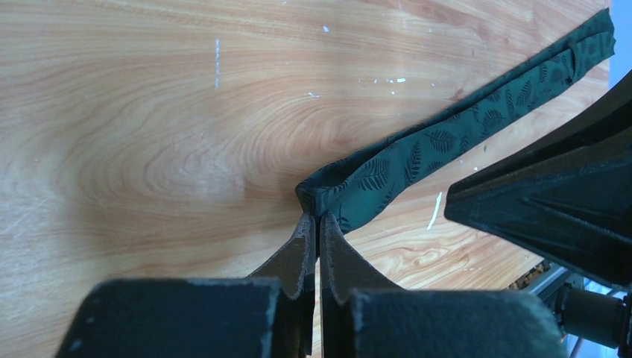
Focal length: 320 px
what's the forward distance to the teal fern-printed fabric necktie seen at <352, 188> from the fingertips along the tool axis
3.4 cm
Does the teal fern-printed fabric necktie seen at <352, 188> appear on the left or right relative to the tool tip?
right
